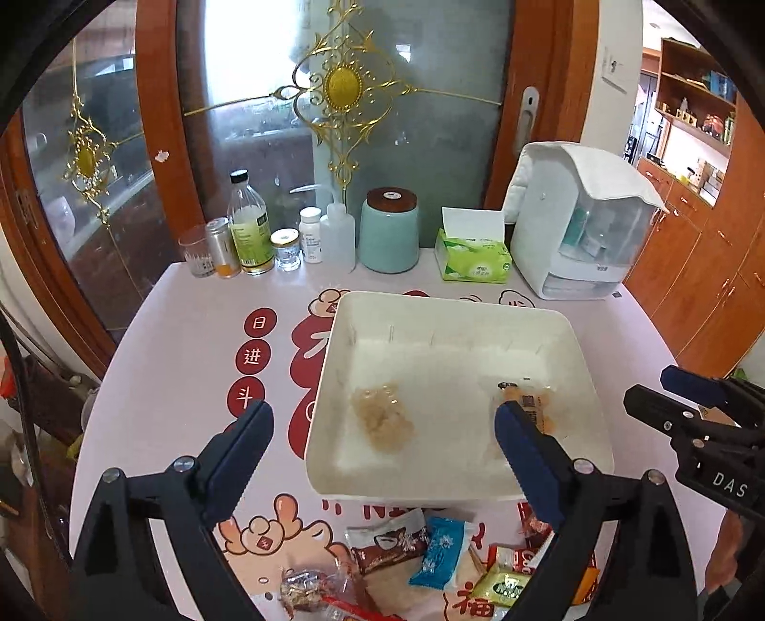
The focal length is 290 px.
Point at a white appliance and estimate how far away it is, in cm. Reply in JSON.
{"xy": [580, 208], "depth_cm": 37.5}
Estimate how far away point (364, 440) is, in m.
0.318
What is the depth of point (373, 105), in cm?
40.3
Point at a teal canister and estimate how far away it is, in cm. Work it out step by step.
Pixel: (388, 238)
Edges: (360, 230), (418, 230)
Size in the image = 418 - 360 = 58 px
Physical size ~ 10.0 cm
Distance from the camera = focal length * physical size / size in the image = 290 * 10.0 / 58 = 50.0 cm
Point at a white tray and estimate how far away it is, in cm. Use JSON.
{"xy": [447, 354], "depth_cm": 40.9}
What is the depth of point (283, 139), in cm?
43.0
